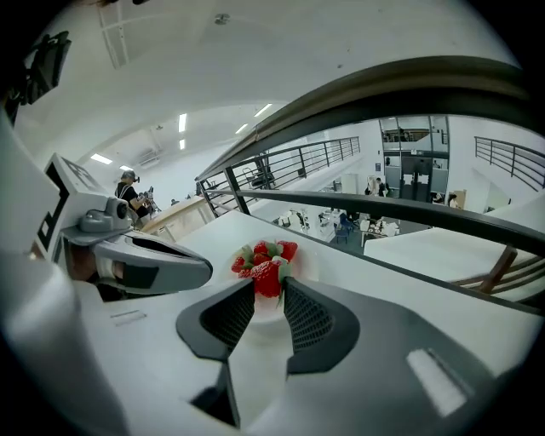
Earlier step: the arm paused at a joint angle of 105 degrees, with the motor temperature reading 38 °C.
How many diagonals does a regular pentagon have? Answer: A regular pentagon has five diagonals.
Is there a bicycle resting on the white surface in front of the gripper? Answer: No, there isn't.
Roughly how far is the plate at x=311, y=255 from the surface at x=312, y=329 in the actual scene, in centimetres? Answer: 12.1
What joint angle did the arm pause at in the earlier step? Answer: 105 degrees
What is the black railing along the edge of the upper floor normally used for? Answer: Keeping people from falling
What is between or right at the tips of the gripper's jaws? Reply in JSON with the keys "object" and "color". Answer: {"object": "strawberry", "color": "red"}
